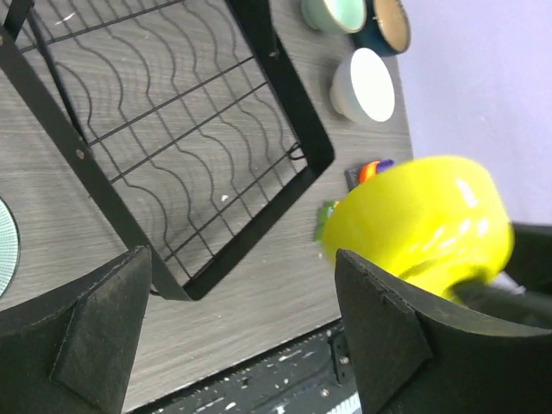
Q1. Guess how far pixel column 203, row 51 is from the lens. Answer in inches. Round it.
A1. It's roughly 17in from the lens.

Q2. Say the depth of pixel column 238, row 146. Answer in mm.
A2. Around 441mm.

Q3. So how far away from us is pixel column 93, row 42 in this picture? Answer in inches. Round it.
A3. Pixel column 93, row 42 sits about 13in away.

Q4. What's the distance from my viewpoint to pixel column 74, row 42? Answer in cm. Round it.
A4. Somewhere near 32cm.

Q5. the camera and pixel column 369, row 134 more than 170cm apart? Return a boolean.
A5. false

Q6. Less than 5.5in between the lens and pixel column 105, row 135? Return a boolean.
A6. false

